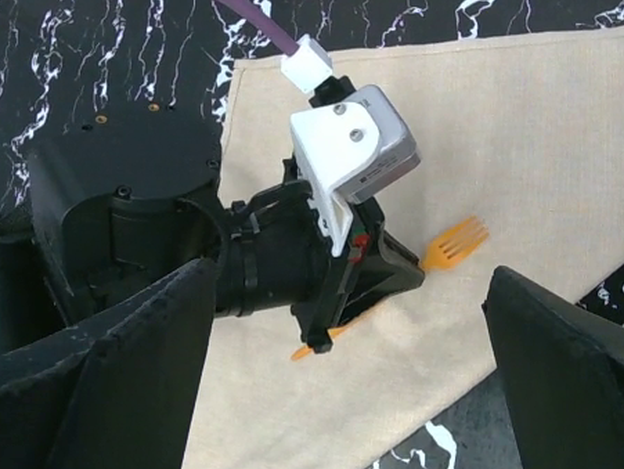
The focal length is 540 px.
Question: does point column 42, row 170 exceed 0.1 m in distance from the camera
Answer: Yep

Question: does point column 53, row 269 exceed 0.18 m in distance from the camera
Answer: Yep

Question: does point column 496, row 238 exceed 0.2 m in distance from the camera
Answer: Yep

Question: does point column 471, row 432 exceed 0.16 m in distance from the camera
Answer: Yep

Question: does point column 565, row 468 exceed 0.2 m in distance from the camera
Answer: Nope

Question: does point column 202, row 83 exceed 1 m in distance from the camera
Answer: Nope

